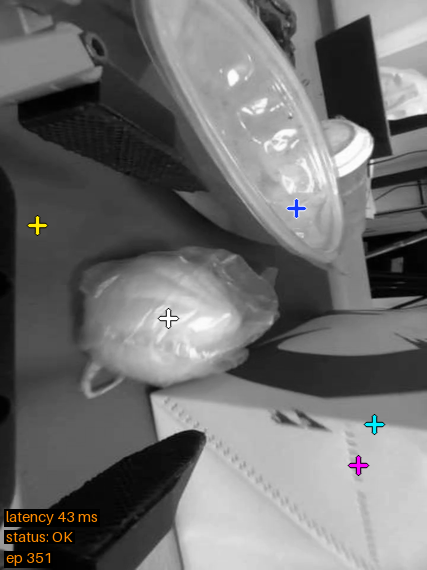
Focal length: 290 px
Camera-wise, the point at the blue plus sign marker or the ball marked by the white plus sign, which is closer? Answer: ball marked by the white plus sign
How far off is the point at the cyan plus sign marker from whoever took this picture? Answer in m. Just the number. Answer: 0.123
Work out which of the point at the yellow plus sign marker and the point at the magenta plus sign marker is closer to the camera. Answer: point at the magenta plus sign marker
